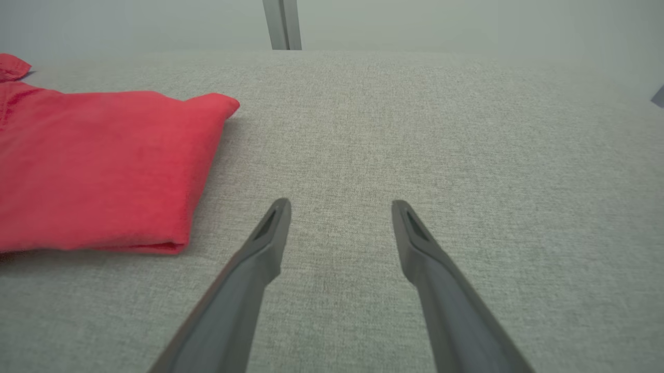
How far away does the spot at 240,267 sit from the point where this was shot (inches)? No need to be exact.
3 inches
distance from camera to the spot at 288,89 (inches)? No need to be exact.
10 inches
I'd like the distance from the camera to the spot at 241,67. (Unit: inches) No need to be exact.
12 inches
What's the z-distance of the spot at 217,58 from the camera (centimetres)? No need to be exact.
33 centimetres
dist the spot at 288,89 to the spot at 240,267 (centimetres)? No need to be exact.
22 centimetres
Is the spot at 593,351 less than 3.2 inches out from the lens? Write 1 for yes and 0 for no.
0
